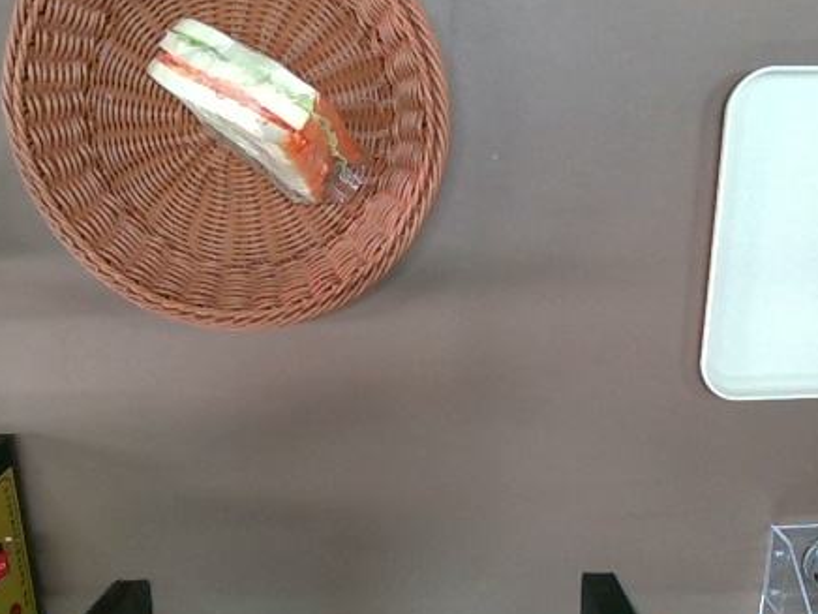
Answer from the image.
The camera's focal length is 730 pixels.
Input: Nudging the sandwich so it sits further from the image's vertical centre line means moving it which way, right or left?
Output: Left.
Input: On which side should I place a label so it sits over the sandwich, left or right?
Output: Left.
